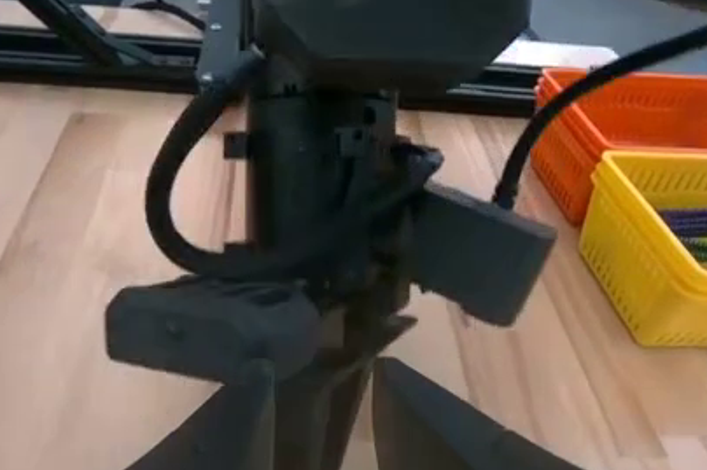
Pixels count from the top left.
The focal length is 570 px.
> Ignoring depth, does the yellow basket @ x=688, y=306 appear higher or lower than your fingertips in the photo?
Higher.
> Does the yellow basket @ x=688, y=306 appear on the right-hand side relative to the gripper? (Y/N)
Y.
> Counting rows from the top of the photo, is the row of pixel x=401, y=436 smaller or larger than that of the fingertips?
Larger.
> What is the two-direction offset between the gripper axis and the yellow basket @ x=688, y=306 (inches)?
Right 8.2 in / down 2.3 in.
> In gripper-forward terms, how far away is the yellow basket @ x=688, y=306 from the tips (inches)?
Roughly 7.0 in.
